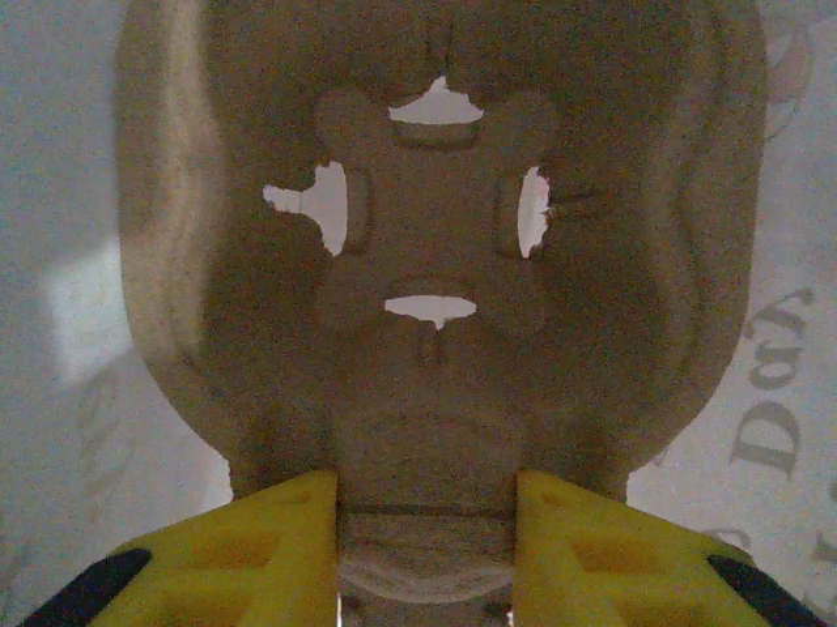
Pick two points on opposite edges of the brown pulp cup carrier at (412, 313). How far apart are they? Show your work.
True size ~ 10.0 cm
Endpoints: (128, 313), (744, 313)
Apparent size = 744 - 128 = 616 px
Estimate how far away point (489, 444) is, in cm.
8.5
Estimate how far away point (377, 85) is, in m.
0.102
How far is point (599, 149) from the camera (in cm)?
9.4
